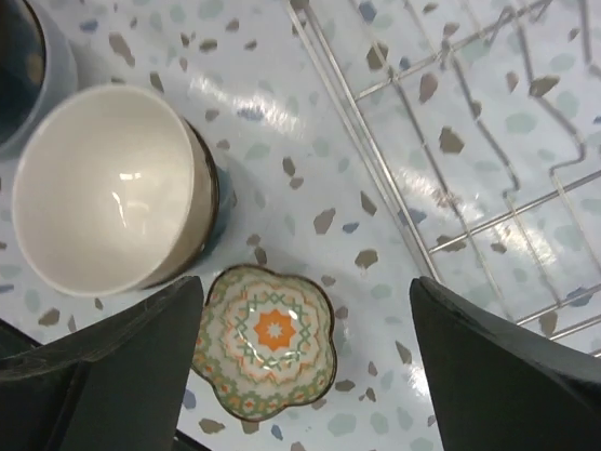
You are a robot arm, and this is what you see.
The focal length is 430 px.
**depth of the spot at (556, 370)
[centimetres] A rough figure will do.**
7

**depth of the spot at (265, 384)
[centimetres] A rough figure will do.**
29

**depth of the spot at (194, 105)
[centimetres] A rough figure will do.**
32

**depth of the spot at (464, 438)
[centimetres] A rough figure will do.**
10

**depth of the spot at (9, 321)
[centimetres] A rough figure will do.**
34

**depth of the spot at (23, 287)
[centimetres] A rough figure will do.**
34

